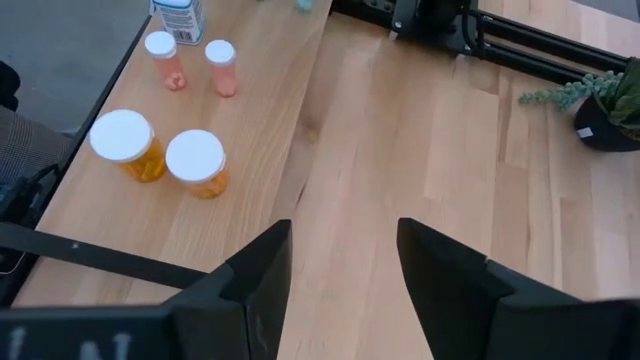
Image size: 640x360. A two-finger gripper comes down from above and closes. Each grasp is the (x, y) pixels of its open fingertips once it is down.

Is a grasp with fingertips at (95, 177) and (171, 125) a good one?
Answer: Yes

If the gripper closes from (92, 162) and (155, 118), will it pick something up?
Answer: Yes

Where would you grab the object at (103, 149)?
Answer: [[100, 174], [166, 127]]

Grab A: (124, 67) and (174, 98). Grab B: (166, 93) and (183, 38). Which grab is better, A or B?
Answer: B

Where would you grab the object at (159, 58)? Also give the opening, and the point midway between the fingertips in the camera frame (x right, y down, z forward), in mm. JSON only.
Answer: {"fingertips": [[143, 71], [192, 57]], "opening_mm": 49, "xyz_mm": [-154, -112, 323]}

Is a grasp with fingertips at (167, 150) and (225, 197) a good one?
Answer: No

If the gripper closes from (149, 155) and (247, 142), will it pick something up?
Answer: No

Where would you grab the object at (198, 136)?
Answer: [[172, 205], [204, 128]]

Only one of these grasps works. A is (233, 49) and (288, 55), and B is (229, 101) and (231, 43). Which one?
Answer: B

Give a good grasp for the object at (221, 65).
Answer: [[199, 74], [247, 68]]

